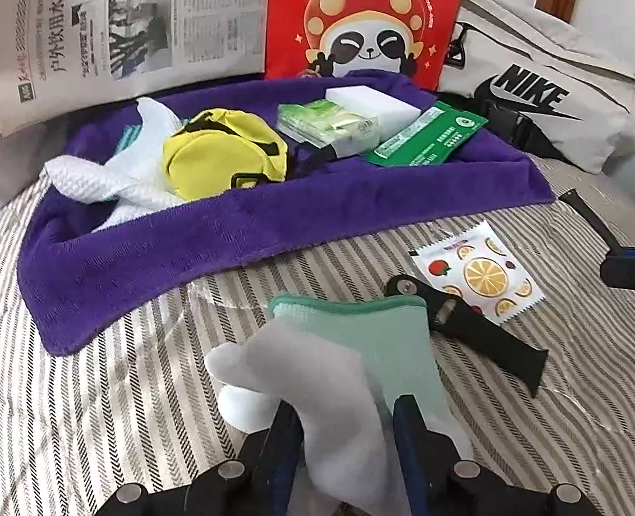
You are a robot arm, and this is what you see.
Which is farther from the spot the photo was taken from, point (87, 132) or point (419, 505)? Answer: Point (87, 132).
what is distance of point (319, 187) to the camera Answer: 17.2 cm.
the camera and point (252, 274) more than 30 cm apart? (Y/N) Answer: N.
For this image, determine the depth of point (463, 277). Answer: 18.0 cm.
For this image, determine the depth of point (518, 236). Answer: 21.9 cm.
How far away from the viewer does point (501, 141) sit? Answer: 25.6 cm.
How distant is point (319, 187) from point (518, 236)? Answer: 15.1 cm.
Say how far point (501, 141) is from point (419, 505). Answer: 28.6 cm.
